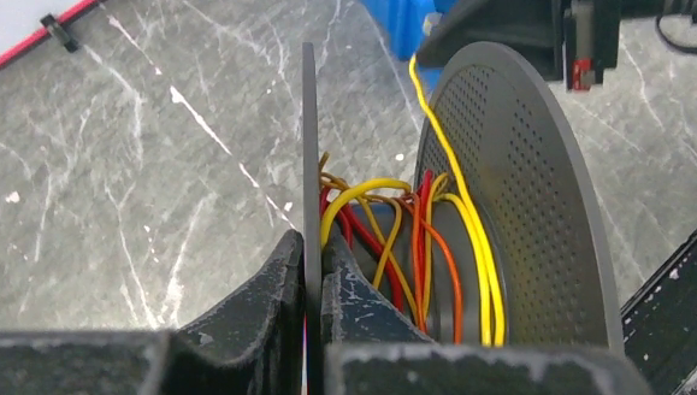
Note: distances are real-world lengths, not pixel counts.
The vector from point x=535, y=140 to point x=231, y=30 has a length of 45cm.
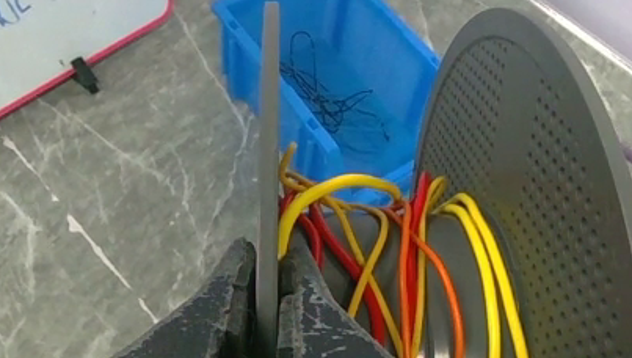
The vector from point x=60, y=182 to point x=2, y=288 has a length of 12cm.
